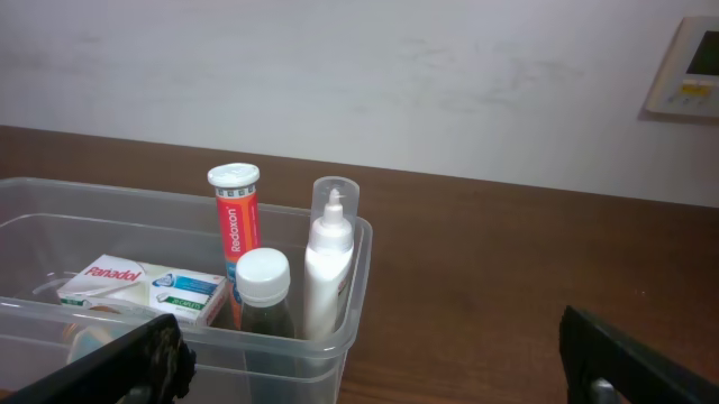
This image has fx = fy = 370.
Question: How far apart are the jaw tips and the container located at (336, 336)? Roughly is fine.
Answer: 10 cm.

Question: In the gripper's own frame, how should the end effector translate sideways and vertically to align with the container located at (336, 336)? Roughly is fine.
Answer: Left 1 cm, down 7 cm.

